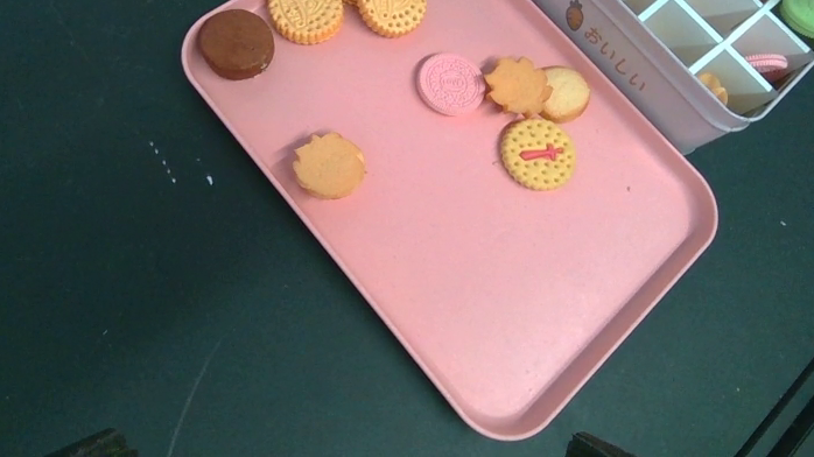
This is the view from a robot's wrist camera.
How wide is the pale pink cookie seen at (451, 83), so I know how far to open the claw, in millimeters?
44 millimeters
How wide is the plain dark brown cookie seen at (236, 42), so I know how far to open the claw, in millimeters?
44 millimeters
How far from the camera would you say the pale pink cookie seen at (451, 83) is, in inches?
12.9 inches
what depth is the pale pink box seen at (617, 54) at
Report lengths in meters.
0.324 meters
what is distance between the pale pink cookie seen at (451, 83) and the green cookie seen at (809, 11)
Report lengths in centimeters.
23.7 centimeters
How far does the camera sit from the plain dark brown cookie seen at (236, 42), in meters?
0.304 meters
